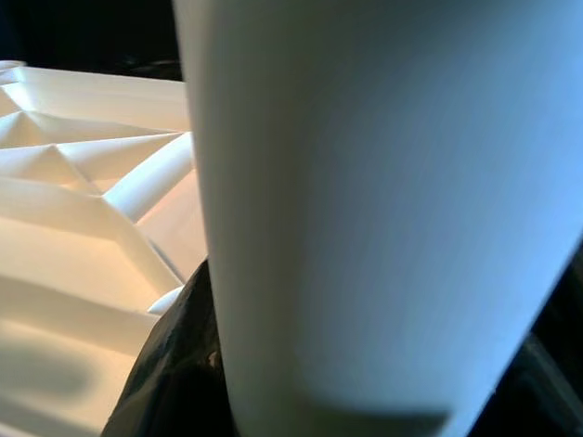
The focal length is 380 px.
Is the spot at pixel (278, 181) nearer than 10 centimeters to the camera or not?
yes
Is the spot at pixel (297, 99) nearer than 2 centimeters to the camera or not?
no
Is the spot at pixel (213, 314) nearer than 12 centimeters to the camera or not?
yes
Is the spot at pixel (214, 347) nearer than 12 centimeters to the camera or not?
yes
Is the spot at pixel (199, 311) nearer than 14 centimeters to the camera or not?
yes
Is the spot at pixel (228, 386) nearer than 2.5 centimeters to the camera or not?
no
